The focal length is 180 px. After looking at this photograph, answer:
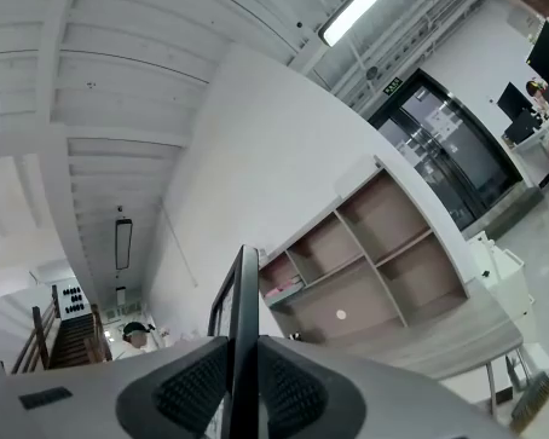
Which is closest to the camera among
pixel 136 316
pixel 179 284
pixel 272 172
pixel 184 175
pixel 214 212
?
pixel 272 172

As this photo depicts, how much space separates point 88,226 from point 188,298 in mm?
1651

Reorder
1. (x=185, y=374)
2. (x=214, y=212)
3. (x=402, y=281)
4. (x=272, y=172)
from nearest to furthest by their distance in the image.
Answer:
(x=185, y=374), (x=402, y=281), (x=272, y=172), (x=214, y=212)

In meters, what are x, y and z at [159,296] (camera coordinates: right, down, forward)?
(-2.039, 1.350, 2.641)

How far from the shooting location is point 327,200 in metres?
0.891

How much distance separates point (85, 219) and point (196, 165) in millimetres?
1643

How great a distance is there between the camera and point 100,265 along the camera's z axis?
218.0cm

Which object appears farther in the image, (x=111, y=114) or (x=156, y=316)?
(x=156, y=316)

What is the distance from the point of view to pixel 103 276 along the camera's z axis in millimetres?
2382

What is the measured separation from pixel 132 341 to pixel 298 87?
2.156 meters

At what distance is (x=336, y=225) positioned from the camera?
34.04 inches

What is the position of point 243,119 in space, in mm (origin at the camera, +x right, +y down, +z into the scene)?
(-194, -705, 1213)

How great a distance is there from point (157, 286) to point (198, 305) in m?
1.524

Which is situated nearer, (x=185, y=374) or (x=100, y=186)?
(x=185, y=374)

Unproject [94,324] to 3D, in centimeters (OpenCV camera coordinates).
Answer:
(-321.6, 182.6, 198.1)

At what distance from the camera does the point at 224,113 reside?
1336 millimetres

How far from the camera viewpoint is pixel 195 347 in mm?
73

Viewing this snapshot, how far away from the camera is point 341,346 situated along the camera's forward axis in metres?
0.742

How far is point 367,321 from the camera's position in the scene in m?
0.763

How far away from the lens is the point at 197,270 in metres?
1.672

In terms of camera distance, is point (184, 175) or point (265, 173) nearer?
point (265, 173)

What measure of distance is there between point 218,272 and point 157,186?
4.710 feet

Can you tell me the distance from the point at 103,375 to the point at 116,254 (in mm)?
2733
